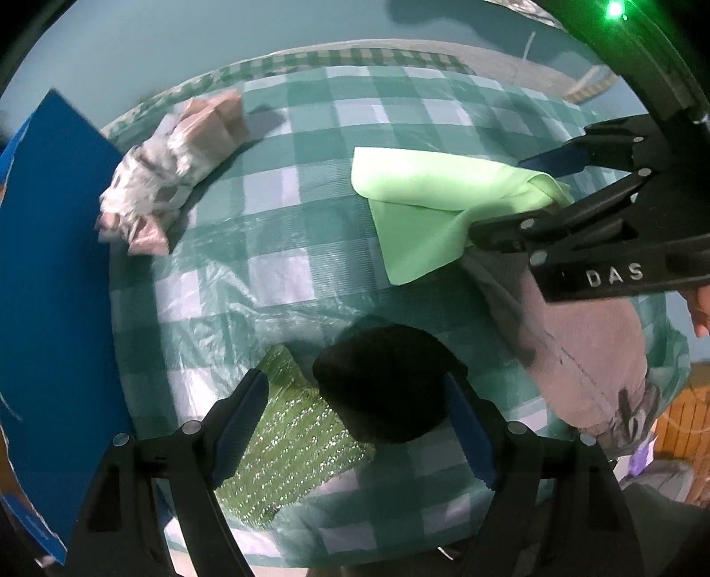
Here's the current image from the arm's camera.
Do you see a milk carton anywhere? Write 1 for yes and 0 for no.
0

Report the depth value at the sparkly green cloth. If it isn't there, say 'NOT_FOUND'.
5.0 inches.

